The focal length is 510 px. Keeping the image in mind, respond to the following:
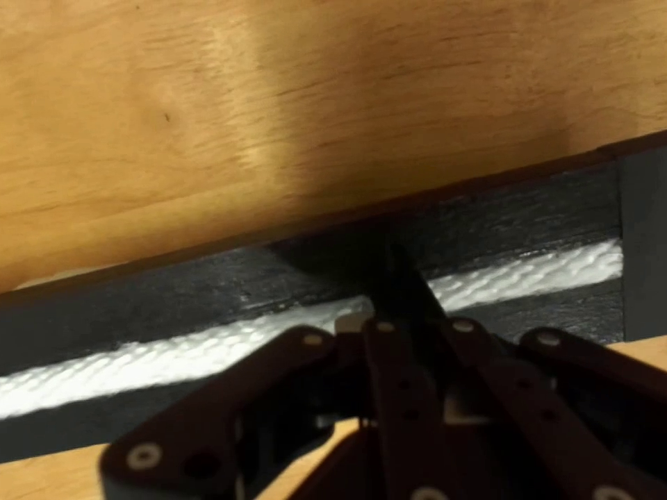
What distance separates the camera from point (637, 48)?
19.7 cm

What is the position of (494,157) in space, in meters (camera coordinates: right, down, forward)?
(0.065, -0.037, 0.212)

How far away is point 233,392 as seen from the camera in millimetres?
100

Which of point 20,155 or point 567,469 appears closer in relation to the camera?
point 567,469

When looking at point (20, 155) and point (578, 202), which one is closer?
point (578, 202)

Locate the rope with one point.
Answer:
(30,386)

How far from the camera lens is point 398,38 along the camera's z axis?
0.633 feet

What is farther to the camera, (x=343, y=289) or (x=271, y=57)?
(x=271, y=57)

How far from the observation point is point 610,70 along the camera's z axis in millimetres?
200

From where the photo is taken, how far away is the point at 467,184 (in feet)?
0.555

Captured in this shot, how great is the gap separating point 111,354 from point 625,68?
0.723 feet

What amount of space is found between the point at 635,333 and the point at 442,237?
0.255 ft

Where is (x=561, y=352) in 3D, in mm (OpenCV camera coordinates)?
(51, 23, 118)

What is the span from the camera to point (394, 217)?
0.538ft

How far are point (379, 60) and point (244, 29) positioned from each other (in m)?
0.052

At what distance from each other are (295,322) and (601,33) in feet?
0.506

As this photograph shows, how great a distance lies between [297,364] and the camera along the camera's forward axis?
111 millimetres

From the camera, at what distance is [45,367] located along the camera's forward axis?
18.5cm
